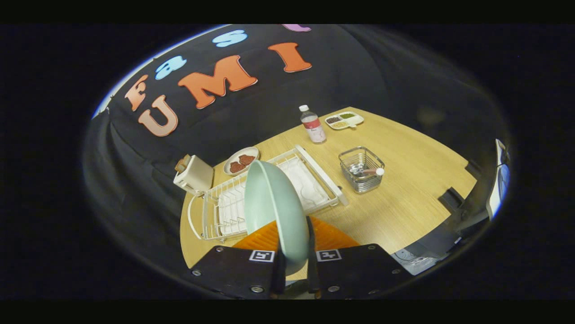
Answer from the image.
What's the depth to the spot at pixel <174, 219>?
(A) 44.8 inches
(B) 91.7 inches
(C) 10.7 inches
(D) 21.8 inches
D

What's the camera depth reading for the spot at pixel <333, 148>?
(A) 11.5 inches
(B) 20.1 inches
B

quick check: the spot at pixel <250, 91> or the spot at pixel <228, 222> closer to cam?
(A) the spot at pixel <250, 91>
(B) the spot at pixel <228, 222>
B

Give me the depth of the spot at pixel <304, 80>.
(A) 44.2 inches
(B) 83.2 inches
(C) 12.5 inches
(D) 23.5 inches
D

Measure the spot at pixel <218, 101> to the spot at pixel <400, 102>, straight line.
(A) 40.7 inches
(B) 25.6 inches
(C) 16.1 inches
A

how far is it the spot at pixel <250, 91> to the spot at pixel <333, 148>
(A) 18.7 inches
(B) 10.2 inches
A

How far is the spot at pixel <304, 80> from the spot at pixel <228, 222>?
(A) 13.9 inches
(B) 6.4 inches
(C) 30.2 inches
C

